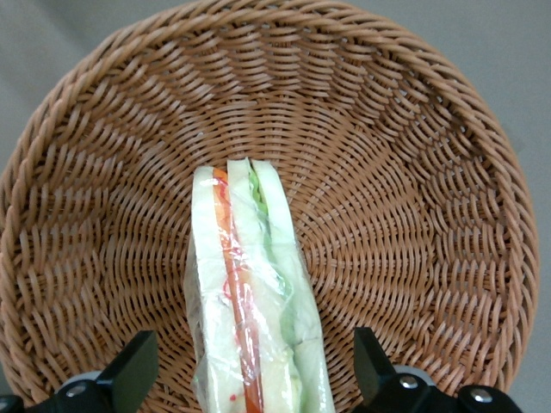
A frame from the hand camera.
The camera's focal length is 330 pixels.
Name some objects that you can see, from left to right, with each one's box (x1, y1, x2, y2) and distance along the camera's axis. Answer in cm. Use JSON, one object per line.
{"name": "brown wicker basket", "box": [0, 0, 538, 412], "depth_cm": 22.1}
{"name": "plastic wrapped sandwich", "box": [184, 159, 335, 413], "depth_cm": 13.6}

